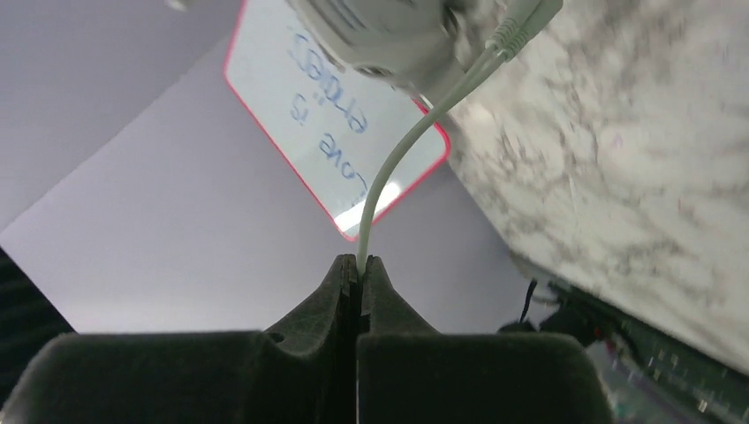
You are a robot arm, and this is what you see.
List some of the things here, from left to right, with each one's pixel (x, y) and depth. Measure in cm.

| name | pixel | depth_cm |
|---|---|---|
| whiteboard with pink frame | [335, 129] | 61.9 |
| white plastic device | [408, 45] | 26.2 |

